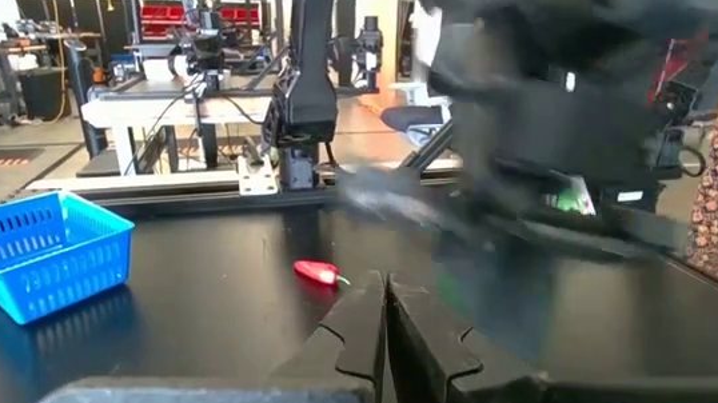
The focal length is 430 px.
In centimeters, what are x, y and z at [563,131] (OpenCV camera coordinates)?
(8.7, -3.0, 18.7)

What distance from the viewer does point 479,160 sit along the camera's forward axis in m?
0.224

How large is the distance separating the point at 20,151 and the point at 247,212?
13.893 ft

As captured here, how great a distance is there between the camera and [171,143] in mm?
2431

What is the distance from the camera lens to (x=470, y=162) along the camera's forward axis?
228mm

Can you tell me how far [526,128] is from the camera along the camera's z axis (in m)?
0.199

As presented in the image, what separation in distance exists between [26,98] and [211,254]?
17.435 feet

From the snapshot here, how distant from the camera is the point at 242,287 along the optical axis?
1.289 feet

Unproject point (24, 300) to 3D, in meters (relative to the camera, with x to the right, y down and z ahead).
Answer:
(-0.259, 0.077, 0.321)

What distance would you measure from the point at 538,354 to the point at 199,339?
0.838 feet

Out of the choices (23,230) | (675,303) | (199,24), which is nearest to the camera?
(675,303)

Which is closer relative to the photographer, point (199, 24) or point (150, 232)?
point (150, 232)

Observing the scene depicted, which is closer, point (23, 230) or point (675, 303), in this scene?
point (675, 303)

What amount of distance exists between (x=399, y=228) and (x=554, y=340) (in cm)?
22.8

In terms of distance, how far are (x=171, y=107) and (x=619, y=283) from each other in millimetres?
1417

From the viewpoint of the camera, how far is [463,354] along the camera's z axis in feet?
0.211

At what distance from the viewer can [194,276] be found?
0.409m

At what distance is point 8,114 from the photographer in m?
4.437

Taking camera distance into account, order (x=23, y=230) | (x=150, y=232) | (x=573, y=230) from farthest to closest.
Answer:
1. (x=150, y=232)
2. (x=23, y=230)
3. (x=573, y=230)

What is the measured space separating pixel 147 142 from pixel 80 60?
1.426 metres

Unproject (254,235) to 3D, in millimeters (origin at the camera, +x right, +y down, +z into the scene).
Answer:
(-122, 40, 497)

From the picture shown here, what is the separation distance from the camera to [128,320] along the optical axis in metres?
0.342

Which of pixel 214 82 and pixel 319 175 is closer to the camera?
pixel 319 175
